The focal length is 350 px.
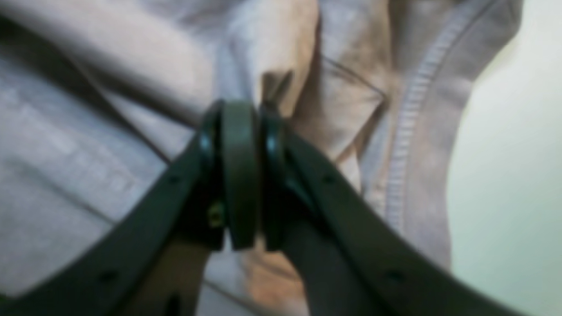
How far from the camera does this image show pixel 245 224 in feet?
0.305

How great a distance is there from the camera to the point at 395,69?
15.9cm

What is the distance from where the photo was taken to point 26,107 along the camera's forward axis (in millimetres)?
132

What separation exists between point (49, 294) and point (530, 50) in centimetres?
22.4

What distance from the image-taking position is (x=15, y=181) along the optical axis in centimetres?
12.9

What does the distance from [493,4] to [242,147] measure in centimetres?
13.5

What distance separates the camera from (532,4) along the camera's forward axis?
18.7cm

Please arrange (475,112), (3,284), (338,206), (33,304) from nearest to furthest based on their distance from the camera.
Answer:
(33,304), (338,206), (3,284), (475,112)

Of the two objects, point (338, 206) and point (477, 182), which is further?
point (477, 182)

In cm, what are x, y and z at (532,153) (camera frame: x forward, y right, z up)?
(19.0, 12.8, 0.2)

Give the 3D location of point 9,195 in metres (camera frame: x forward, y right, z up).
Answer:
(0.129, -0.105, -0.015)

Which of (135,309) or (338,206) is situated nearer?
(135,309)

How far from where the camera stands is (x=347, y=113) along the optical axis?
14.9 centimetres

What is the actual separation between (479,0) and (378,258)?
0.143 metres

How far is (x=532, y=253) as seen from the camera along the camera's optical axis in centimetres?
19.3

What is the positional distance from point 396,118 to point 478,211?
0.070 m

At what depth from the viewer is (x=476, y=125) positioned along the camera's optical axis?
7.15 inches

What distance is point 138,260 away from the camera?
5.9 centimetres

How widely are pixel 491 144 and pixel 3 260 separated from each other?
225 mm

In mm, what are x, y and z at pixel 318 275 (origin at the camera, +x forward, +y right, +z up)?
(79, 8, -26)

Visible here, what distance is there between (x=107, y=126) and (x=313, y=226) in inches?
3.95

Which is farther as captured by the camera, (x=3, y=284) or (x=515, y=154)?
(x=515, y=154)

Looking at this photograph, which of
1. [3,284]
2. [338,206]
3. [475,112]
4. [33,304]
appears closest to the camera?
[33,304]
